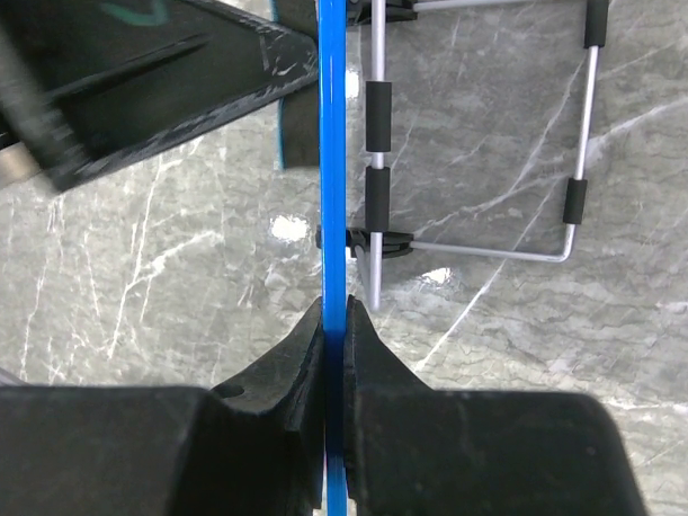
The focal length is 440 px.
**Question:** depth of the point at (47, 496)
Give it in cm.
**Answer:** about 3.0 cm

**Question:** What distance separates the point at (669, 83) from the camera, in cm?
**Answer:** about 22.6 cm

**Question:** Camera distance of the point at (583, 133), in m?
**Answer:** about 0.248 m

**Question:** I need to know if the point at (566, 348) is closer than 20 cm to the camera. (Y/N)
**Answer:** N

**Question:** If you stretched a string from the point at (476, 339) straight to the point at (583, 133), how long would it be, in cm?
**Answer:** about 15.1 cm

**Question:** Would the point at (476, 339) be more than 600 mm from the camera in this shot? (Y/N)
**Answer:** N

